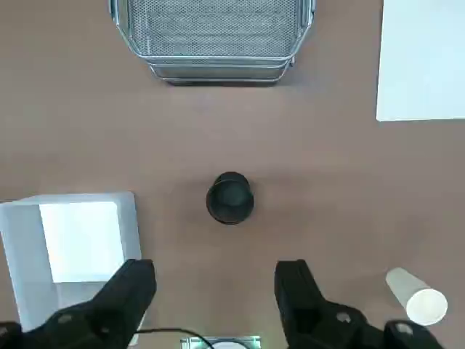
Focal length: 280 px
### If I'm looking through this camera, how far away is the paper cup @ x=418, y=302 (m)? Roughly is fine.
0.55 m.

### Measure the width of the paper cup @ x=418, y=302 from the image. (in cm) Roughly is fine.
7 cm.

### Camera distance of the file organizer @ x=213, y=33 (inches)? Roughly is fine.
22 in.

